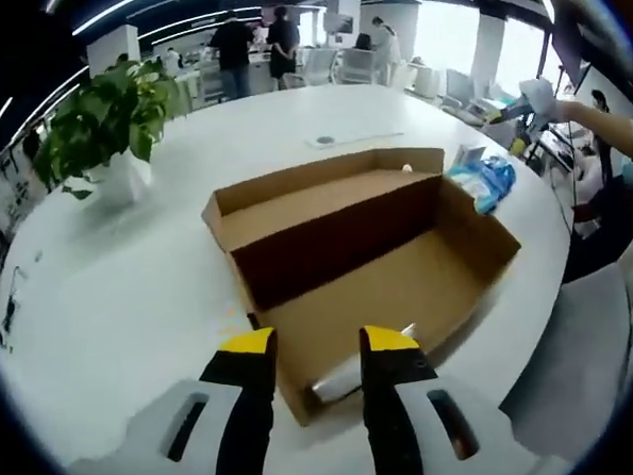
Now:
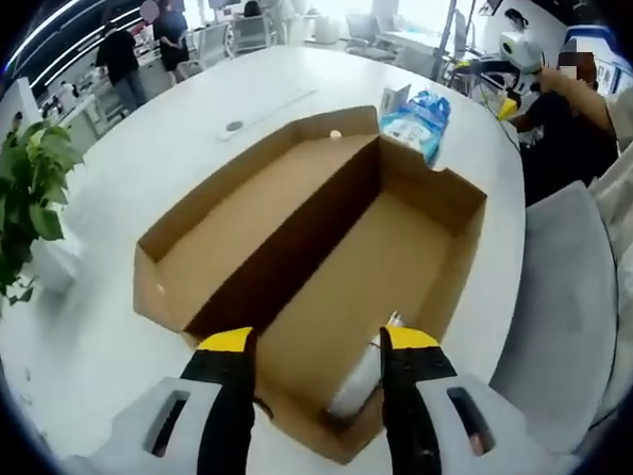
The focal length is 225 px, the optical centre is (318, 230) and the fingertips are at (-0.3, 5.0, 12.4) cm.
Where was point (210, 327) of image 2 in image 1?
[250, 267]
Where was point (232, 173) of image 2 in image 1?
[314, 170]
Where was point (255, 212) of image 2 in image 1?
[325, 199]
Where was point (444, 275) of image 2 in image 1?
[463, 309]
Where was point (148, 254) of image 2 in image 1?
[219, 205]
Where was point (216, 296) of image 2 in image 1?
[263, 242]
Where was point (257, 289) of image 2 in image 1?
[299, 259]
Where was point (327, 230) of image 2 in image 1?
[374, 239]
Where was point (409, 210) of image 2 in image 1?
[449, 250]
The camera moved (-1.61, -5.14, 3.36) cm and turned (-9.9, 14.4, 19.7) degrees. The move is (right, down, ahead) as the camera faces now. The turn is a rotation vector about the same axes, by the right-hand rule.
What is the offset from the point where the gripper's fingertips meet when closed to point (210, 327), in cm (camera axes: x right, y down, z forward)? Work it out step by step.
In image 1: (250, 267)
Lens distortion: too large to triangulate
Estimated depth ≈ 15.6 cm
Right of the camera ≈ -8.9 cm
Down from the camera ≈ 7.9 cm
Offset = (right, down, depth) - fingertips = (-8.9, 7.9, 15.6) - (-0.3, 5.0, 12.4) = (-8.6, 2.9, 3.2) cm
Between the fingers? no
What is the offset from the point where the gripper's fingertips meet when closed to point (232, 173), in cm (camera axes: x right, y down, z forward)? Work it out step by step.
In image 1: (314, 170)
Lens distortion: too large to triangulate
Estimated depth ≈ 29.0 cm
Right of the camera ≈ -12.0 cm
Down from the camera ≈ -8.0 cm
Offset = (right, down, depth) - fingertips = (-12.0, -8.0, 29.0) - (-0.3, 5.0, 12.4) = (-11.7, -13.0, 16.6) cm
Between the fingers? no
